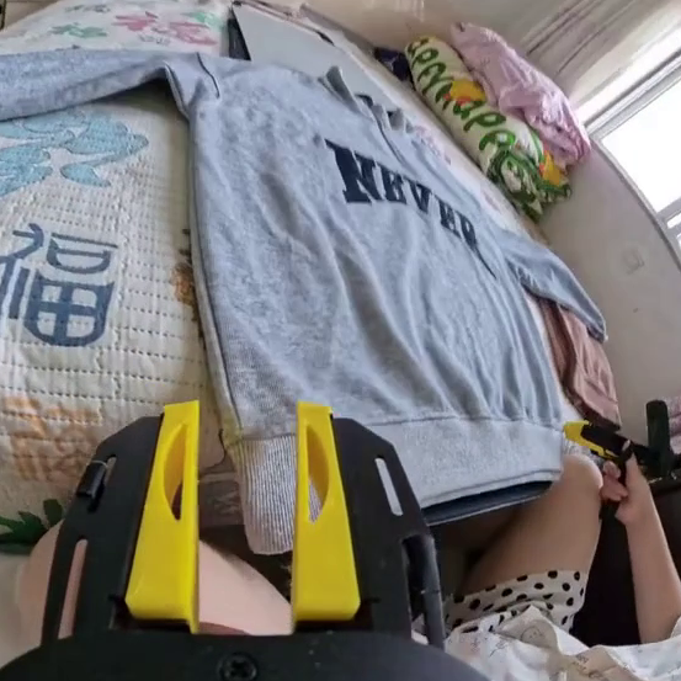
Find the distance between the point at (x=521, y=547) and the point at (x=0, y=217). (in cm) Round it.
87 cm.
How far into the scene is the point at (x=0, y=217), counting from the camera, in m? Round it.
0.17 m.
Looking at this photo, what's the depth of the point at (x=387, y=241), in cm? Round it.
46 cm.
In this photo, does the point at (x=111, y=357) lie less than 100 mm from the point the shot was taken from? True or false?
False.
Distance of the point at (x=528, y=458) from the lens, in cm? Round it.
46 cm.
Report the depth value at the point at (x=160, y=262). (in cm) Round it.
25 cm.
